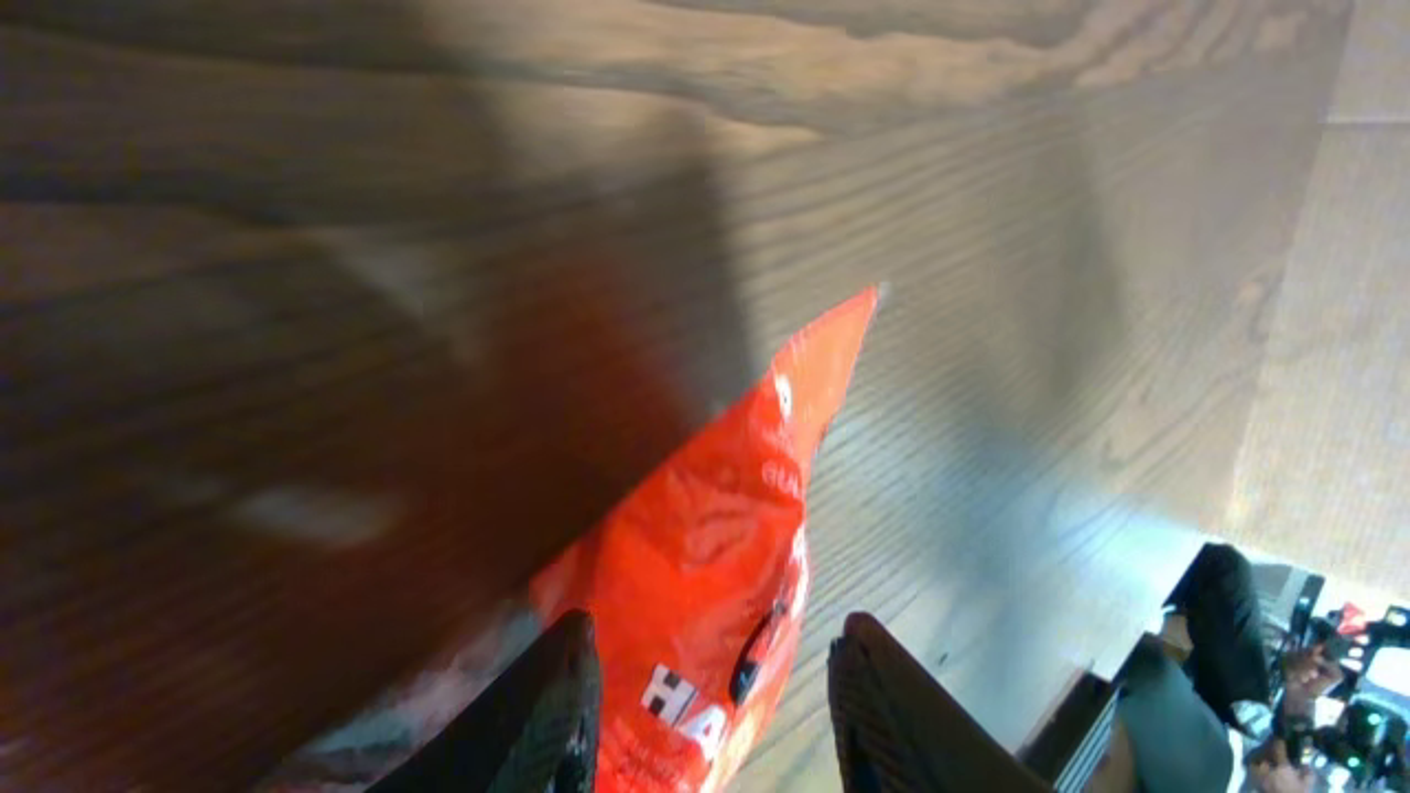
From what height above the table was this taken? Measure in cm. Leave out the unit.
11

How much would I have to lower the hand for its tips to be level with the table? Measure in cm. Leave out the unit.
5

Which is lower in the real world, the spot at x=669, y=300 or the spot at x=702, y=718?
spot at x=669, y=300

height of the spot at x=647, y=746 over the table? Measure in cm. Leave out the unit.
4

